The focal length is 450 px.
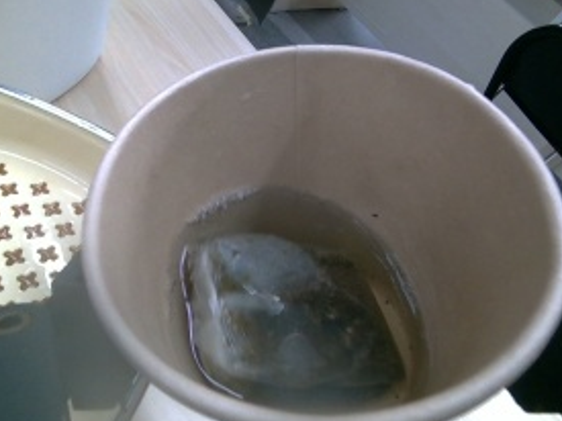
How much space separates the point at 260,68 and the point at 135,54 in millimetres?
363

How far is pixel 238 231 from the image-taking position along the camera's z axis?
127 millimetres

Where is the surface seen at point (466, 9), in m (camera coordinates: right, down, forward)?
(0.556, -0.603, 1.337)

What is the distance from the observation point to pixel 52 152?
0.181 m

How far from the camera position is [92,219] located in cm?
6.6

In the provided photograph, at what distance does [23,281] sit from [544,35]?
2.680 ft

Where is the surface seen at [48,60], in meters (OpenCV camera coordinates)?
(-0.162, -0.104, 0.298)

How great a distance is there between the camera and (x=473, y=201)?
0.088m

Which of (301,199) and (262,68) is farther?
(301,199)

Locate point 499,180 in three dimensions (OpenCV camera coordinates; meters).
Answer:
(0.039, -0.005, 0.080)

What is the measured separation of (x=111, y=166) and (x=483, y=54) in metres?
1.498

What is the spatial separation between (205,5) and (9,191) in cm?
40.2

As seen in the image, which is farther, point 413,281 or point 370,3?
point 370,3

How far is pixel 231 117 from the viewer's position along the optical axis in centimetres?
9.5

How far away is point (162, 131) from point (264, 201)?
4.7cm

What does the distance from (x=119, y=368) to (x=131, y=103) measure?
33.4 cm

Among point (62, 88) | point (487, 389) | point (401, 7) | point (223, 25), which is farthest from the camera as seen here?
point (401, 7)

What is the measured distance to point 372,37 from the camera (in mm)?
2074

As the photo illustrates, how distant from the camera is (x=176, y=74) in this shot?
41.2 cm

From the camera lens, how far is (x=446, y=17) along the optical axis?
1391 mm

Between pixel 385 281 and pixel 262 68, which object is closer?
pixel 262 68

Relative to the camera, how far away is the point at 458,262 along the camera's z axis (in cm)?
9.4

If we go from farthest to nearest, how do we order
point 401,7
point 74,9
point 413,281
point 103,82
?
point 401,7 → point 103,82 → point 74,9 → point 413,281
